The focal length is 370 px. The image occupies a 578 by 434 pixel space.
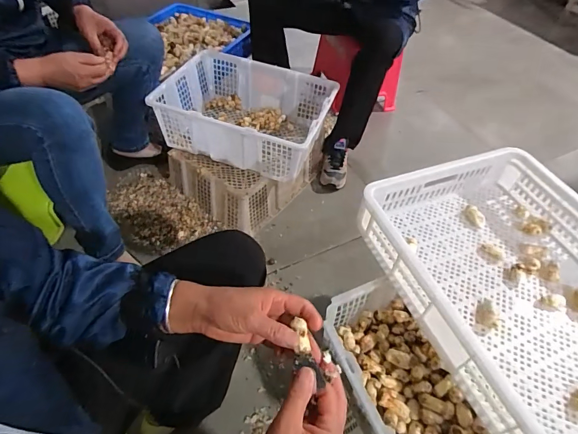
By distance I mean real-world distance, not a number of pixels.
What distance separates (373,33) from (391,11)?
0.270 feet

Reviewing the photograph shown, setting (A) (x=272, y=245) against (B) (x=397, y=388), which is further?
(A) (x=272, y=245)

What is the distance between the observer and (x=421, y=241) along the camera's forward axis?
77.1cm

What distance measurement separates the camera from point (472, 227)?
2.619 feet

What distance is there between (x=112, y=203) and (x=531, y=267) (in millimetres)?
1174

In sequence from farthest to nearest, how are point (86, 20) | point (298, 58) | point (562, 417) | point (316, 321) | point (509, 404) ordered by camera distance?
point (298, 58)
point (86, 20)
point (562, 417)
point (509, 404)
point (316, 321)

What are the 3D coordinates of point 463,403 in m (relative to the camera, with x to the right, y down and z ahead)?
(0.291, 0.310, 0.621)

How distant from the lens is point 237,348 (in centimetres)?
72.7

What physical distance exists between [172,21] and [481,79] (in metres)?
1.580

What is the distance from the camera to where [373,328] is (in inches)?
28.79

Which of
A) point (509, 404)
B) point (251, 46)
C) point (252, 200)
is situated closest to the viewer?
point (509, 404)

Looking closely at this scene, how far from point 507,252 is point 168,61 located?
1.218 meters

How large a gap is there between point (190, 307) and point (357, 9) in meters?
1.217

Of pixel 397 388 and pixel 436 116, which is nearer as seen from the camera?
pixel 397 388

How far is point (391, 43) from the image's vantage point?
47.42 inches

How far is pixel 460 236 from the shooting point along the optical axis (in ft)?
2.582

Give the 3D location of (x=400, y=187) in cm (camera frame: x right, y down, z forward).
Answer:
(22.5, -5.9, 75.5)

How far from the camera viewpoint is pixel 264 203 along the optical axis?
1148 mm

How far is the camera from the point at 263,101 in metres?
1.285

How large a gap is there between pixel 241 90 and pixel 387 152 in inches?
27.74

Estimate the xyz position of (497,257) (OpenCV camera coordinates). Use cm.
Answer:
(42.1, 8.2, 75.3)

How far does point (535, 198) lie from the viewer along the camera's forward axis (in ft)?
2.694

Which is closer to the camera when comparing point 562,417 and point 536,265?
point 562,417
